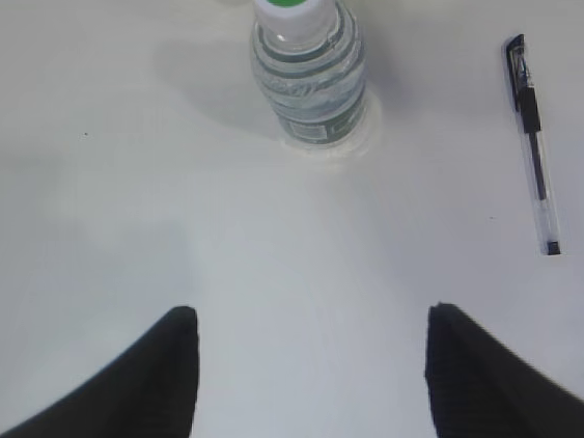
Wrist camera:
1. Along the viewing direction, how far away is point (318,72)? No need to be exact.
About 23 centimeters from the camera.
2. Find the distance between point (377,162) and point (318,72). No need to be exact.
roughly 13 centimeters
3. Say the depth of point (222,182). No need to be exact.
The depth is 36 centimeters.
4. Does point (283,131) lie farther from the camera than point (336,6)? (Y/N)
Y.
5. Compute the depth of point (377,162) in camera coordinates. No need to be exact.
It's 35 centimeters away.
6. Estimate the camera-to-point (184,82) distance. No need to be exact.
About 37 centimeters from the camera.
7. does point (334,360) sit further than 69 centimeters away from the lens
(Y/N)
N.
